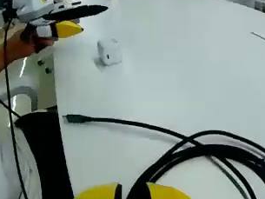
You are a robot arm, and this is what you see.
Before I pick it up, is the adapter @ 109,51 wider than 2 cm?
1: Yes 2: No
1
